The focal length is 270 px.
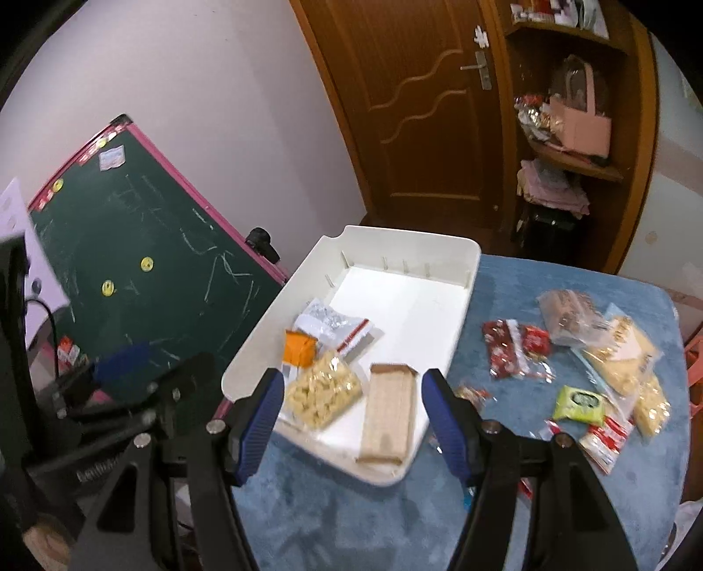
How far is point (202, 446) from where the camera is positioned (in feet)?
0.201

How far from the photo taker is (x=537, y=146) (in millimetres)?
577

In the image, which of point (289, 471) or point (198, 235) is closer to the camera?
point (289, 471)

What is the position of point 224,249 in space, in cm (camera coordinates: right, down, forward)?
(-30.1, -12.7, 57.8)

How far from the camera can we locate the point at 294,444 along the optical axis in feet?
1.025

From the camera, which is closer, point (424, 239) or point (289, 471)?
point (289, 471)

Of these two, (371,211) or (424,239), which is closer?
(424,239)

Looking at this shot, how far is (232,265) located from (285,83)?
90.1cm

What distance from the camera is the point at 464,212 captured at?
140.4 centimetres

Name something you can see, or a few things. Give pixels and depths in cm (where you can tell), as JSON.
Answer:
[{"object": "blue cloth", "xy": [351, 504], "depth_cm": 24.5}, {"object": "green packet", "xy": [577, 402]}, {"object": "white tray", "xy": [395, 234], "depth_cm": 38.9}, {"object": "brown bar", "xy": [389, 413], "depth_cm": 29.6}, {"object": "white-and-red packet", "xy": [333, 325], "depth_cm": 35.4}, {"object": "orange-and-white oat stick packet", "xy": [301, 348], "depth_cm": 33.2}]

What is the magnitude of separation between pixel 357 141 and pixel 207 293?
1.225m

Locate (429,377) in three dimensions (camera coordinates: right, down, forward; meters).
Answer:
(0.031, 0.030, 0.103)

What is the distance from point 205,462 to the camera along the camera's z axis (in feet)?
0.183

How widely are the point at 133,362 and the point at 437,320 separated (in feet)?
1.200

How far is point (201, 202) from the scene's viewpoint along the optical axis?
0.531m

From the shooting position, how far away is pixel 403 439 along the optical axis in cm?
27.1

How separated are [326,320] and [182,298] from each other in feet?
1.197

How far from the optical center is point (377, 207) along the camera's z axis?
1.652 metres
